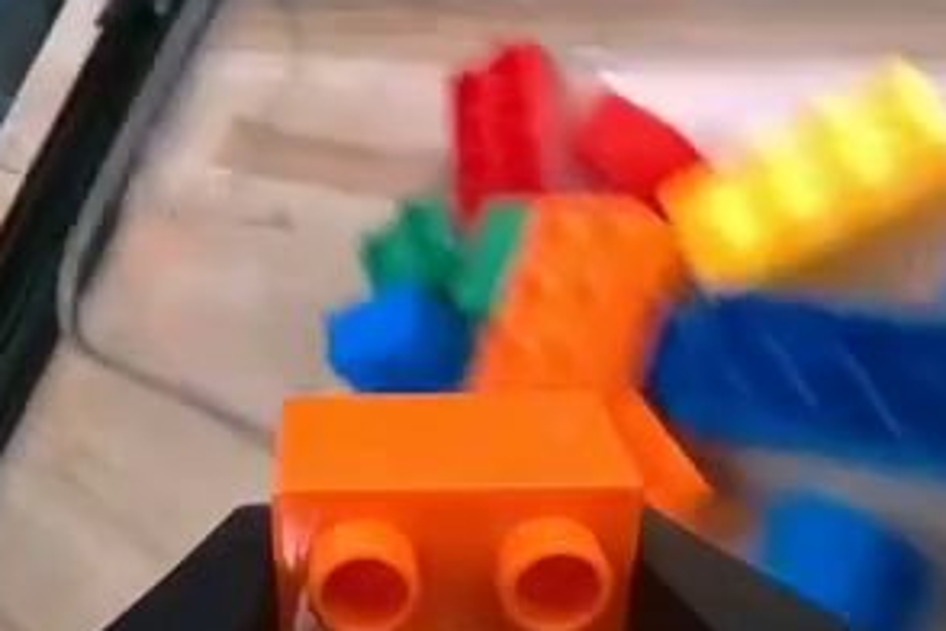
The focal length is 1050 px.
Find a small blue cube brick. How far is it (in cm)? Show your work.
Position in the image: (838, 558)
Edges: (768, 505), (926, 621)
Size in pixels = sqrt((926 - 768)^2 + (621 - 505)^2) = 196 px
Physical size: about 3.9 cm
Depth = focal length * physical size / size in pixels = 1050 * 3.9 / 196 = 20.9 cm
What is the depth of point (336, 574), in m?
0.09
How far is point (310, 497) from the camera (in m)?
0.09
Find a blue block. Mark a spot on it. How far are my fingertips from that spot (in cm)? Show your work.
Where the fingertips would meet: at (455, 549), depth: about 10.9 cm
Blue block: at (780, 371), depth: about 22.5 cm
Ahead = object depth - fingertip depth = 22.5 - 10.9 = 11.6 cm
Right of the fingertips: about 8.1 cm
Down from the fingertips: about -1.8 cm
Distance = sqrt(ahead^2 + right^2 + down^2) = sqrt(11.6^2 + 8.1^2 + (-1.8)^2) = 14.3 cm
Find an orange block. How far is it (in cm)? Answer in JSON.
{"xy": [458, 497], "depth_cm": 8.7}
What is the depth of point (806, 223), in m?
0.24
